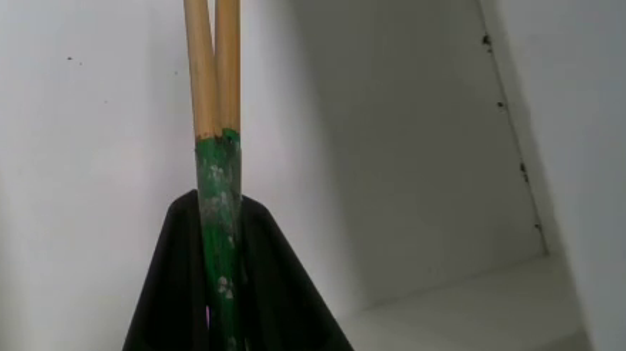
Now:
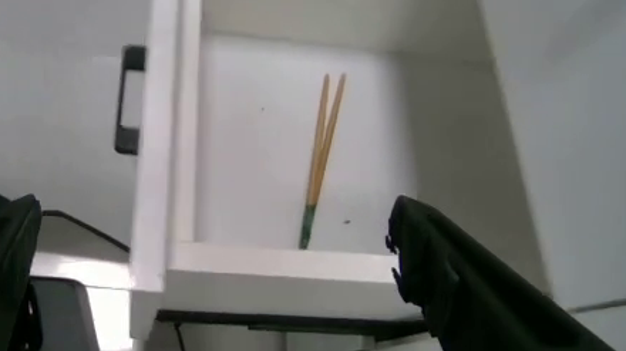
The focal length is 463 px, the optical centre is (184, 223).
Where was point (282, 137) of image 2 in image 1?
[110, 103]
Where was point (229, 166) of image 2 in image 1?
[30, 181]
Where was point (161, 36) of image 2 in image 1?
out of view
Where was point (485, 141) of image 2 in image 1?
[411, 41]
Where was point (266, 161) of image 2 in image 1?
[91, 154]
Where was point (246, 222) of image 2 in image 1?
[79, 272]
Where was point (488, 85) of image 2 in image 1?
out of view
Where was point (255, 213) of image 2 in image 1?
[90, 253]
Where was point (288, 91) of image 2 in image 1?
[104, 15]
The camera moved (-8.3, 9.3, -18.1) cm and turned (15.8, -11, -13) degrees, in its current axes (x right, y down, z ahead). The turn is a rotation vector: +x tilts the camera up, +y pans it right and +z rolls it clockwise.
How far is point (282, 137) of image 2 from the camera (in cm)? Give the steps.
Same point in image 1: (110, 103)
Lens distortion: small
With the camera's turn undone = (110, 103) rotated by (-15.8, 11, 13) degrees = (214, 230)
Parallax in y = 230 - 137 = 93 px
Pixels from centre = 230 - 223 = 7 px
Depth = (focal length × move down - pixels from centre × move ahead) / parallax = (463 × 9.3 - 7 × (-18.1)) / 93 = (4305.9 - (-126.7)) / 93 = 4432.6 / 93 = 47.7 cm
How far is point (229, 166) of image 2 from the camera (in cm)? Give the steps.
Same point in image 1: (30, 181)
Lens distortion: small
With the camera's turn undone = (30, 181) rotated by (-15.8, 11, 13) degrees = (122, 285)
Parallax in y = 285 - 166 = 119 px
Pixels from centre = 285 - 223 = 62 px
Depth = (focal length × move down - pixels from centre × move ahead) / parallax = (463 × 9.3 - 62 × (-18.1)) / 119 = (4305.9 - (-1122.2)) / 119 = 5428.1 / 119 = 45.6 cm
